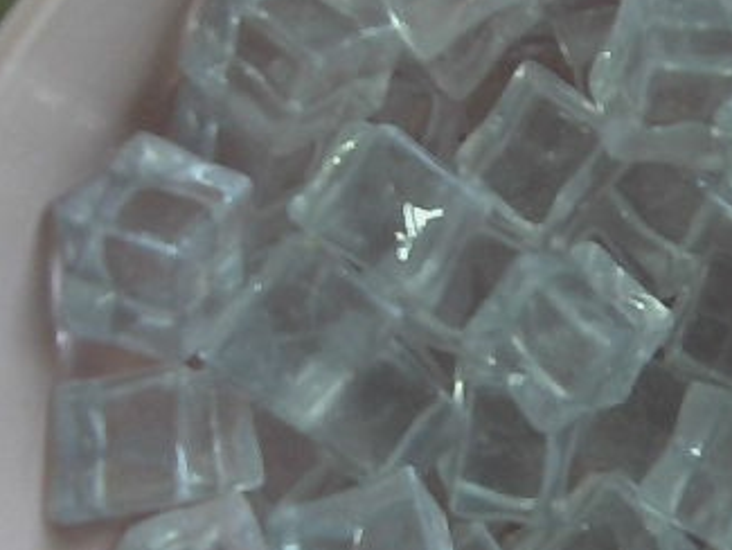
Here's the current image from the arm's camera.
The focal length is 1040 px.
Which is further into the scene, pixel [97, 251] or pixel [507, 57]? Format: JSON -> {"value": "pixel [507, 57]"}
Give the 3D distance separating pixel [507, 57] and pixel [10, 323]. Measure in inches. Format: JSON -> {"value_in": 3.4}
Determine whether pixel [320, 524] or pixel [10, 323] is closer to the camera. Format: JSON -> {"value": "pixel [10, 323]"}
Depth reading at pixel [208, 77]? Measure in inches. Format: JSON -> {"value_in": 6.1}
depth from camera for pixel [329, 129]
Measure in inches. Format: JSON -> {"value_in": 6.4}
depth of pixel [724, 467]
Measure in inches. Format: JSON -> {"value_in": 6.7}
